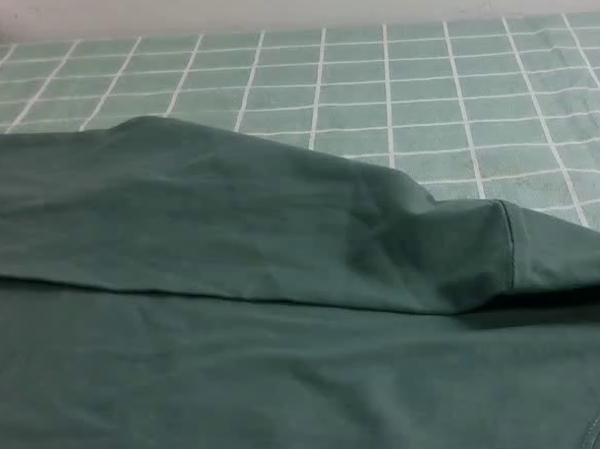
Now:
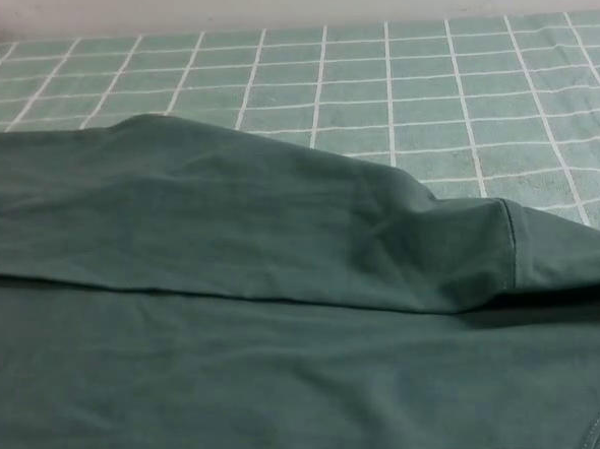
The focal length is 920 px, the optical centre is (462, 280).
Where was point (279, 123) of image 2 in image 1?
[278, 125]
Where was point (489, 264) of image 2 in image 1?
[488, 265]
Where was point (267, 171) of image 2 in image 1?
[267, 172]
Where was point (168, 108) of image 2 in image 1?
[167, 109]
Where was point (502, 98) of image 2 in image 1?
[501, 99]
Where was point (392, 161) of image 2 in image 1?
[390, 162]
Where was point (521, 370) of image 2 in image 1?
[519, 370]
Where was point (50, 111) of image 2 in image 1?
[49, 113]
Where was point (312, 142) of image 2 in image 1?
[311, 144]
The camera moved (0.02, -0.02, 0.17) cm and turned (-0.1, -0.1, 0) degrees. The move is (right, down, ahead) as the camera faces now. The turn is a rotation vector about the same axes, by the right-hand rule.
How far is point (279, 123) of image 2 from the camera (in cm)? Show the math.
Match in image 1: (278, 125)
Lens distortion: small
Without the rotation = (278, 125) rotated by (0.1, 0.1, 0) degrees = (280, 123)
Disparity in x = 280 − 279 = 1 px, too small to triangulate
Depth ≈ 60.3 cm
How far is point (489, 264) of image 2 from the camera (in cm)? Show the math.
Match in image 1: (488, 265)
Lens distortion: small
Without the rotation = (488, 265) rotated by (0.1, 0.1, 0) degrees = (490, 263)
Disparity in x = 490 − 489 = 1 px, too small to triangulate
Depth ≈ 41.4 cm
